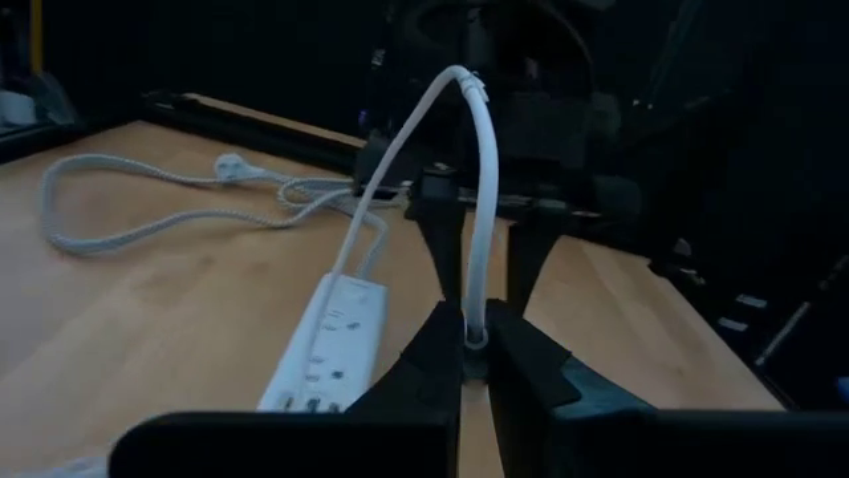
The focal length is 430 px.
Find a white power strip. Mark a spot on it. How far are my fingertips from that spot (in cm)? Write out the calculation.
Where the fingertips would meet: pixel (468, 318), depth ≈ 11.0 cm
White power strip: pixel (320, 383), depth ≈ 21.8 cm
Ahead = object depth − fingertip depth = 21.8 − 11.0 = 10.8 cm
Right of the fingertips ≈ -6.5 cm
Down from the fingertips ≈ 5.2 cm
Total distance = √(ahead² + right² + down²) = √(10.8² + (-6.5)² + 5.2²) = 13.6 cm
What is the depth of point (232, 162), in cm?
45.0
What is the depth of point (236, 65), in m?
1.034
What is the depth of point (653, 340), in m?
0.436
